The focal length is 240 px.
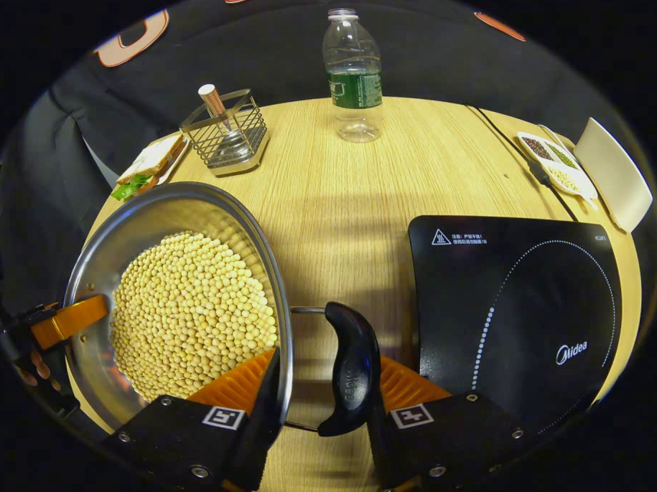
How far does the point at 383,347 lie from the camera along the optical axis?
0.561 ft

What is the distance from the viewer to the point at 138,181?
0.282m

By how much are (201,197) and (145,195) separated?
0.074 meters

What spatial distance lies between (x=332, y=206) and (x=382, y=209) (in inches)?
2.04

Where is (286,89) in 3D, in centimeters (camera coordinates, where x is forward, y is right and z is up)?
(38.2, -8.5, 38.9)

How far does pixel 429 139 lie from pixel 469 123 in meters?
0.142

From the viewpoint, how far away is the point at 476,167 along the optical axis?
246 mm

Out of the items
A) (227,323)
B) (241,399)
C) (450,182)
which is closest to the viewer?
(241,399)

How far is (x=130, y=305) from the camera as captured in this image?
17.7 cm

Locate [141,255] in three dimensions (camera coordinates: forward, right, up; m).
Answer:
(0.195, -0.210, -0.010)

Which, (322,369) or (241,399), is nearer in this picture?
(241,399)

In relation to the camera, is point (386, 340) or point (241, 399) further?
point (386, 340)

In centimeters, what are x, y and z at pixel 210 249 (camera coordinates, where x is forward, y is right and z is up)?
(19.5, -11.0, -0.3)

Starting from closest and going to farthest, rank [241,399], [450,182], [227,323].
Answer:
[241,399]
[227,323]
[450,182]

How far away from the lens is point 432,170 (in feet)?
0.813

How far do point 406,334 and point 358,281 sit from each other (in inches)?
2.71

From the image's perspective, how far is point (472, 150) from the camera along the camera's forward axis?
262 millimetres

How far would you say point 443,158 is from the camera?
257 millimetres

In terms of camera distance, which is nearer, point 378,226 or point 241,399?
point 241,399

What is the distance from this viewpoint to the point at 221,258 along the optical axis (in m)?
0.192

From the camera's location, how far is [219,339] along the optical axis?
16.2 centimetres

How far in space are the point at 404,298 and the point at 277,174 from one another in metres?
0.222

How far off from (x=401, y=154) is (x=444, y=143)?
3.35 inches
